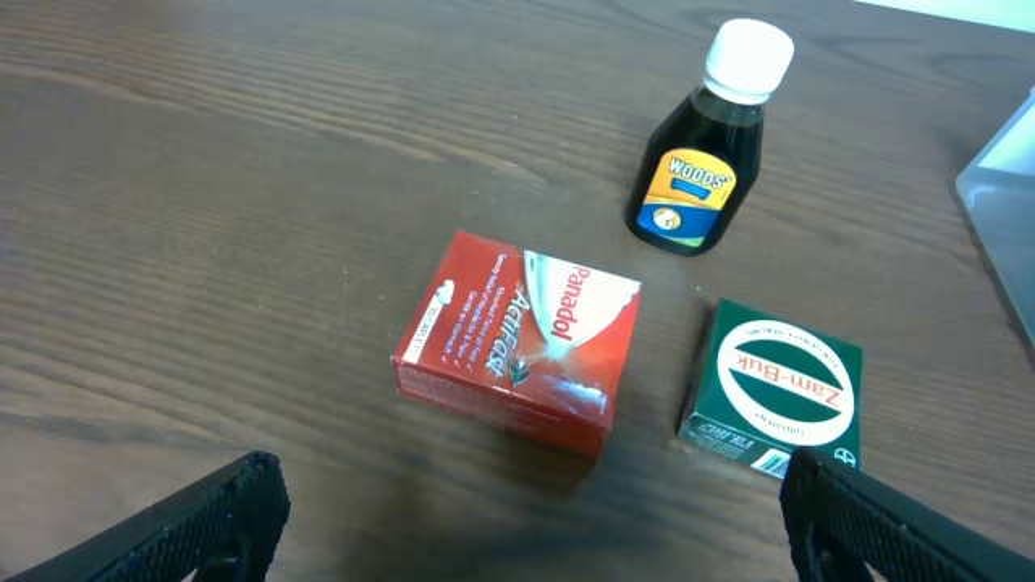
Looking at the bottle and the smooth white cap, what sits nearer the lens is the smooth white cap.
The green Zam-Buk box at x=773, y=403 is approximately 6.5 cm in width.
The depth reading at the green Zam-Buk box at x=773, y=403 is 20.7 cm.
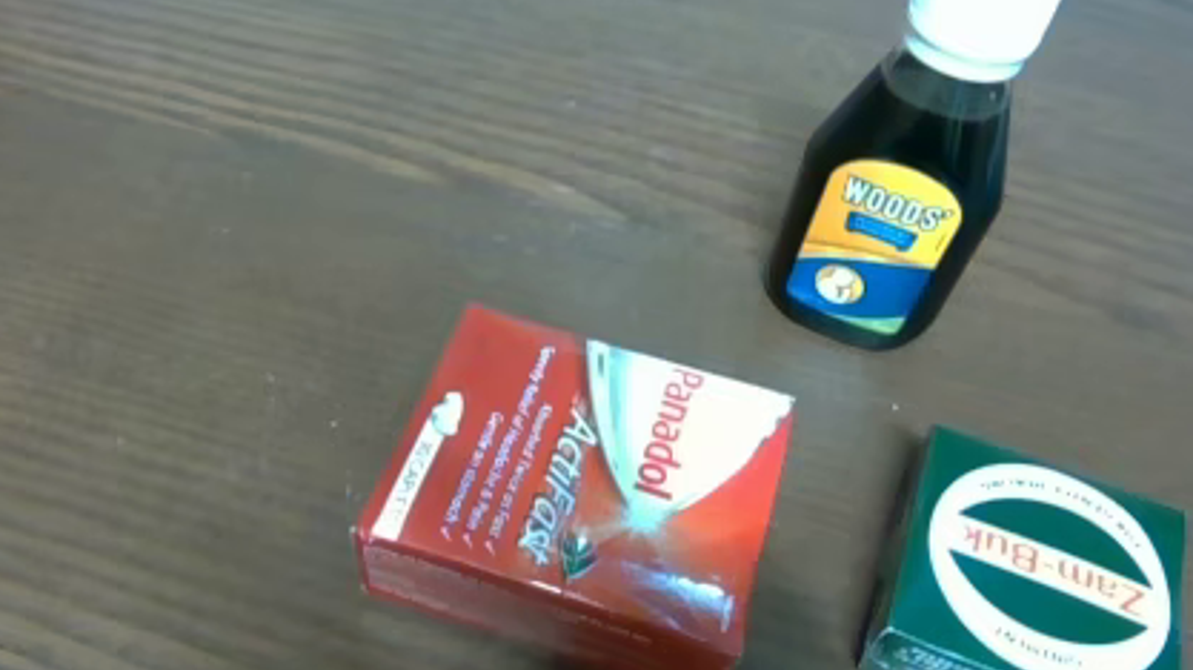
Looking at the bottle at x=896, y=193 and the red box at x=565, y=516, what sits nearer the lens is the red box.
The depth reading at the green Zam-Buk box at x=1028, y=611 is 20.7 cm.
